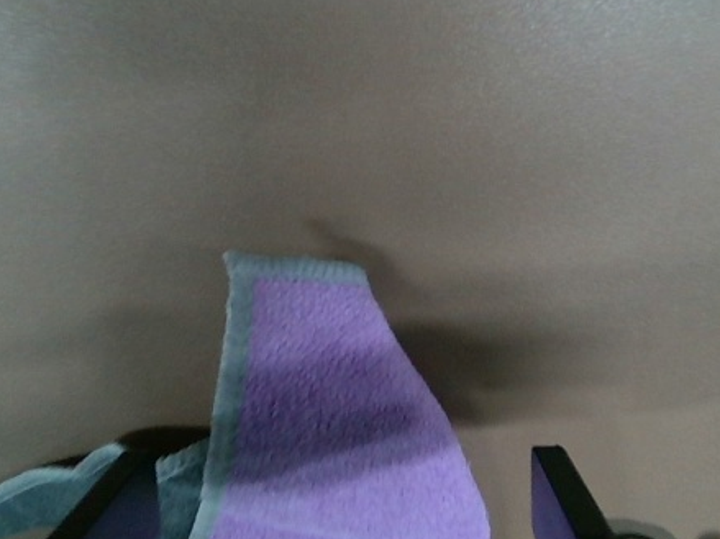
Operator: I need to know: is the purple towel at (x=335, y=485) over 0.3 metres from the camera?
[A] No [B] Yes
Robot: [A]
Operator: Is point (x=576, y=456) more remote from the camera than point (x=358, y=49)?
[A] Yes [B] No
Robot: [A]
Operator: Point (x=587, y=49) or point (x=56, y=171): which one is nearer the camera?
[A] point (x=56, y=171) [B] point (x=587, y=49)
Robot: [B]
